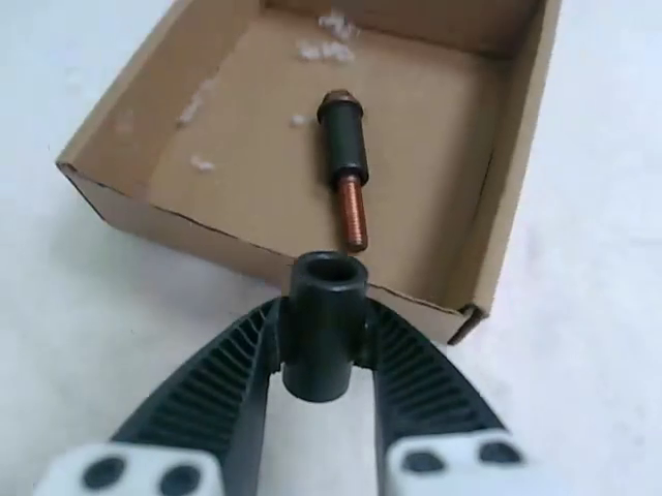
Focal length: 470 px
- Order pixel [146, 453] and pixel [272, 230] by distance to the camera: which is closest?
= pixel [146, 453]
- Order the black sleeve located at [328, 346] and the cardboard box located at [156, 217] by distance to the camera: which is closest?
= black sleeve
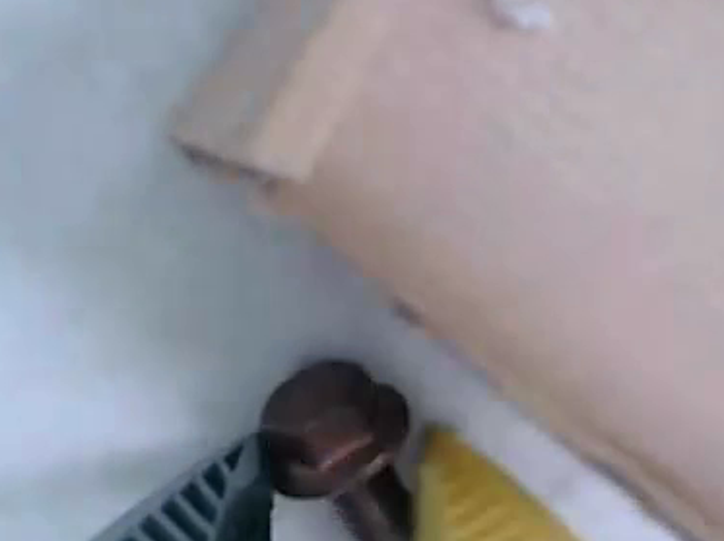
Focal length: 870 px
- Order the bolt located at [336, 425] and pixel [592, 363] by distance to the camera: which is closest?
= bolt located at [336, 425]
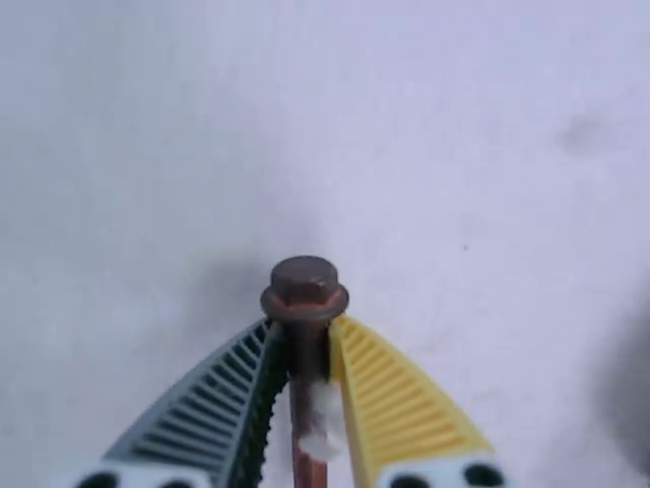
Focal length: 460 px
- Order pixel [484, 24] and the copper-coloured bolt located at [304, 288] by distance to the camera: which is closest?
= copper-coloured bolt located at [304, 288]
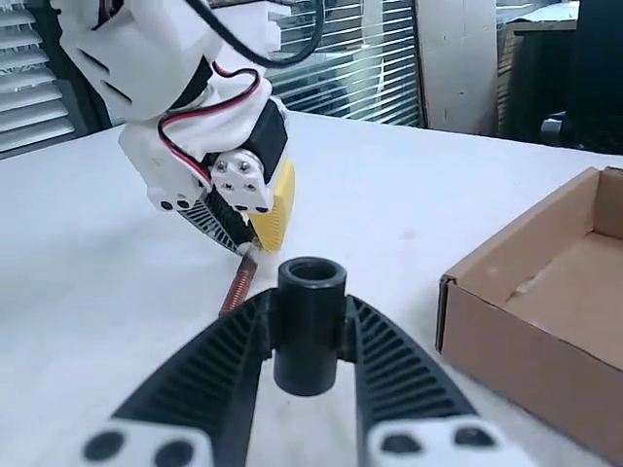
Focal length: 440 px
- Order pixel [17, 336] and pixel [595, 400] by distance to the camera: which is closest?
= pixel [595, 400]
